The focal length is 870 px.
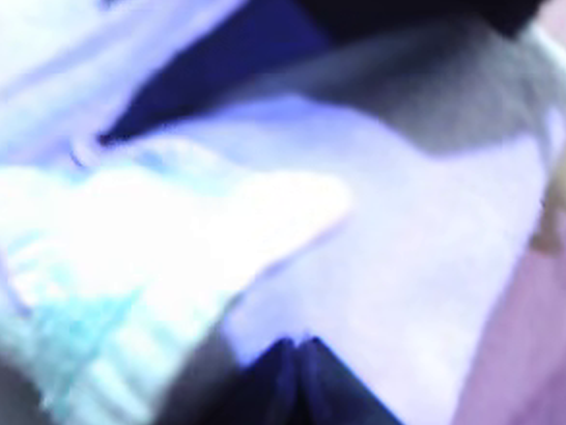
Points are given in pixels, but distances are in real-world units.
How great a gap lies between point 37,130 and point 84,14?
2.4 cm

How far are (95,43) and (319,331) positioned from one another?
0.216 ft

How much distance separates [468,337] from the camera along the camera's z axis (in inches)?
5.78

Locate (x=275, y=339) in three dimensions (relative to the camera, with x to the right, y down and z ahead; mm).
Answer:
(-1, 18, 128)

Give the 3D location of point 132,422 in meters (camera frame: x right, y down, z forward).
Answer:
(-0.018, 0.024, 0.103)

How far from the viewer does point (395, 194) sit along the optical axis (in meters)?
0.15

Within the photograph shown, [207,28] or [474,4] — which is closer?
[474,4]

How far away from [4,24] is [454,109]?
87mm

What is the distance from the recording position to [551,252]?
7.04 inches

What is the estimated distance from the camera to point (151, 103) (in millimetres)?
157

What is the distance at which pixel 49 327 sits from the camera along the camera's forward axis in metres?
0.11

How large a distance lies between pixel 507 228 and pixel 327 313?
0.140ft

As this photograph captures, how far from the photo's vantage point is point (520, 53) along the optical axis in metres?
0.17

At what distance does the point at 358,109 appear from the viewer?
160 mm

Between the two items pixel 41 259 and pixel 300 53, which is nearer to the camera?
pixel 41 259

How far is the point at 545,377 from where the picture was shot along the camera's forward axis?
166 millimetres

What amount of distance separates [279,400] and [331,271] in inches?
1.35

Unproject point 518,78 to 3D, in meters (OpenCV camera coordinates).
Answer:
(0.046, -0.026, 0.171)

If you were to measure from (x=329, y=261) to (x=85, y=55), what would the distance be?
58 mm

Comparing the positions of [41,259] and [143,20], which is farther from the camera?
[143,20]

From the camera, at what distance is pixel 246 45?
14.5 cm
